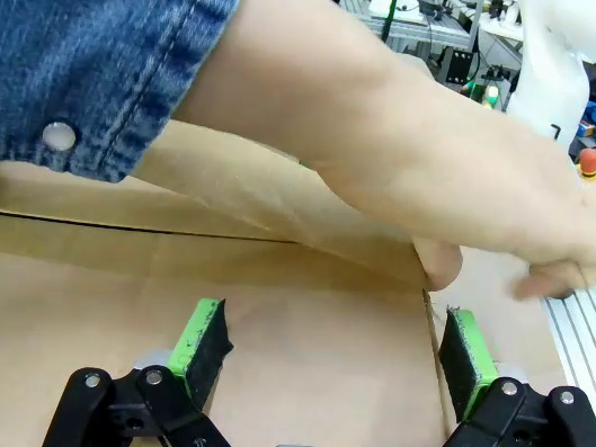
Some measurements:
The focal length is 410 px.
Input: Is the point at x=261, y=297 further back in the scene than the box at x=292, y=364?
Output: Yes
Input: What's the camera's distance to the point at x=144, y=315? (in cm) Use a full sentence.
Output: Seen from the camera, the point at x=144, y=315 lies at a depth of 14.8 cm.
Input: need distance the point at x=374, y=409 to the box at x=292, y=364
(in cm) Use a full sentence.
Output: The box at x=292, y=364 lies at a distance from the point at x=374, y=409 of about 3.4 cm.
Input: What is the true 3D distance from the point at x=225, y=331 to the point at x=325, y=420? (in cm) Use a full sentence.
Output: The distance from the point at x=225, y=331 to the point at x=325, y=420 is 4.7 cm.
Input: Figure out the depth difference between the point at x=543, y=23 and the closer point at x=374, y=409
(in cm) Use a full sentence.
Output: The depth of the point at x=543, y=23 exceeds that of the point at x=374, y=409 by 29.1 cm.
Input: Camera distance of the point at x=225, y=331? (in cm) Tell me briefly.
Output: The depth of the point at x=225, y=331 is 13.7 cm.
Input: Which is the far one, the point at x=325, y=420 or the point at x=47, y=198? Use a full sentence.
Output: Seen from the camera, of the point at x=325, y=420 and the point at x=47, y=198 the further one is the point at x=47, y=198.
